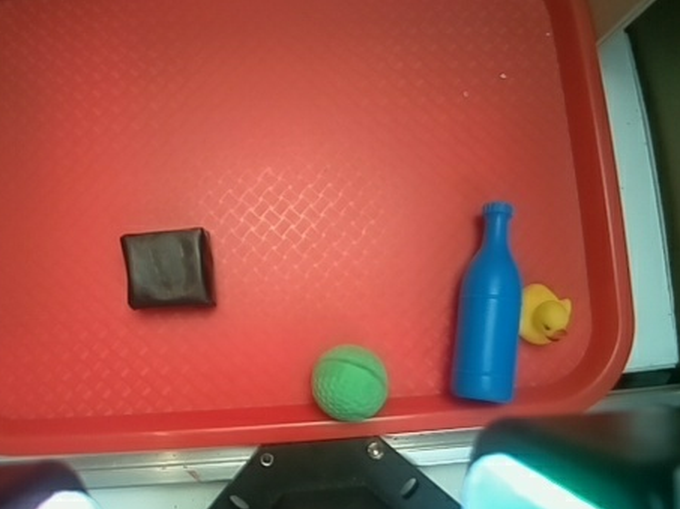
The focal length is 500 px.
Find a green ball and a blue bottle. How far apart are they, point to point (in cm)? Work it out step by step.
Green ball: pixel (352, 382), depth ≈ 25.4 cm
Blue bottle: pixel (490, 310), depth ≈ 26.5 cm
Offset in the image plane ≈ 8.5 cm
Depth offset = 26.5 - 25.4 = 1.1 cm
Straight-line distance = √(offset in the image plane² + depth offset²) = √(8.5² + 1.1²) = 8.6 cm
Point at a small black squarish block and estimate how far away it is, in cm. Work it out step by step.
Position in the image: (165, 268)
Edges: (126, 274), (211, 267)
Apparent size = √((211 - 126)² + (274 - 267)²) = 85 px
Actual size ≈ 4.7 cm
Depth = focal length · actual size / apparent size = 500 · 4.7 / 85 = 27.6 cm
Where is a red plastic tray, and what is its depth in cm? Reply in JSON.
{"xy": [254, 38], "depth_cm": 30.0}
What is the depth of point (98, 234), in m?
0.292
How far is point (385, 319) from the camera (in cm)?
29.3
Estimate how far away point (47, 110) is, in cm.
29.5
